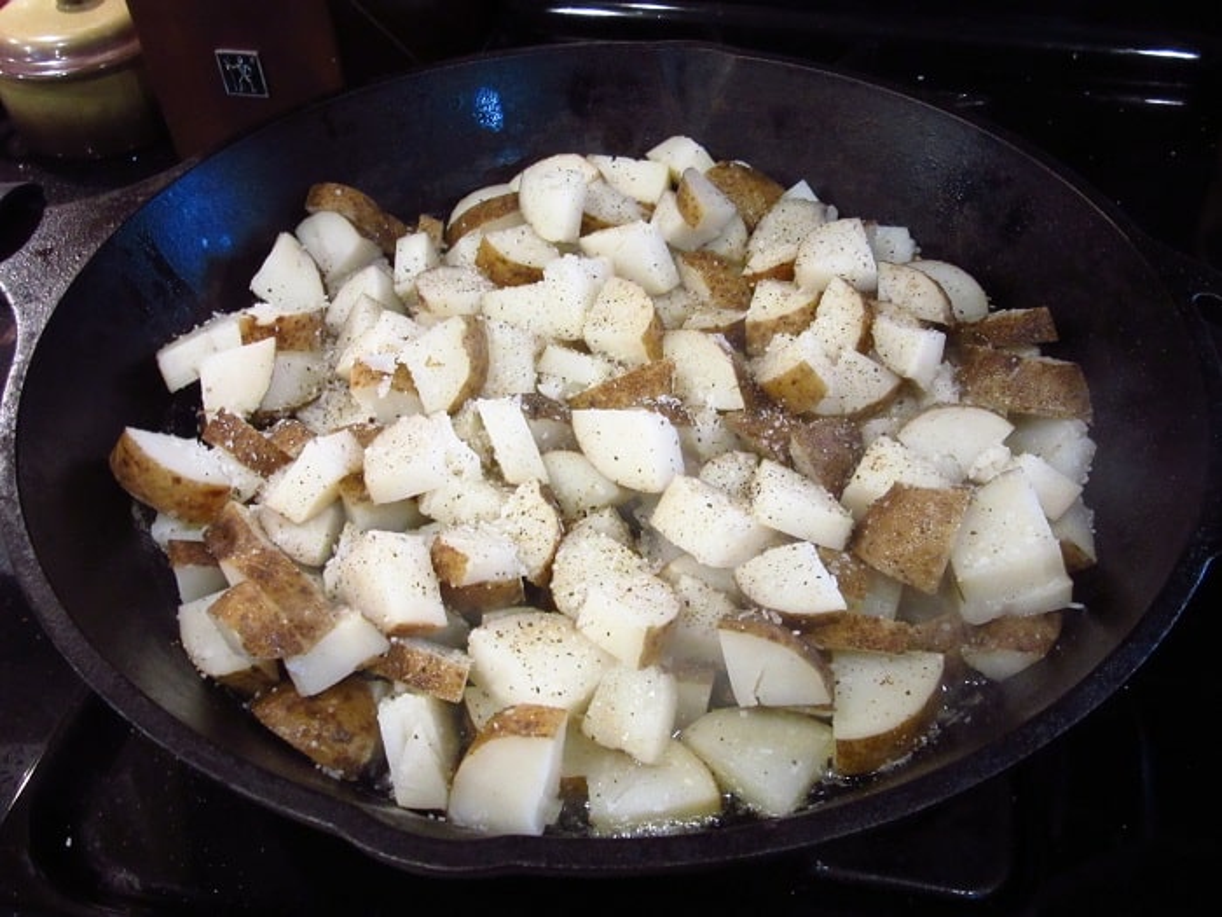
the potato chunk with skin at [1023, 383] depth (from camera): 19 in
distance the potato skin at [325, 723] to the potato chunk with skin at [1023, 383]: 8 in
